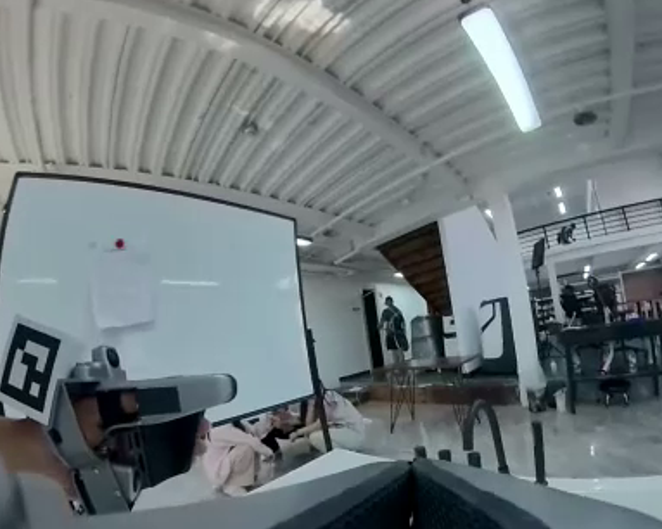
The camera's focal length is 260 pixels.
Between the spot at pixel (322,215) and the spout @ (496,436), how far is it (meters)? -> About 3.61 m.
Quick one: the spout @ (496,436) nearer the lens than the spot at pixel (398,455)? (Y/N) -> Y.
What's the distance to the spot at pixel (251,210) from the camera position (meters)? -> About 1.31 m.
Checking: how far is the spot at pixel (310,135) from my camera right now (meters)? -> About 2.48 m.
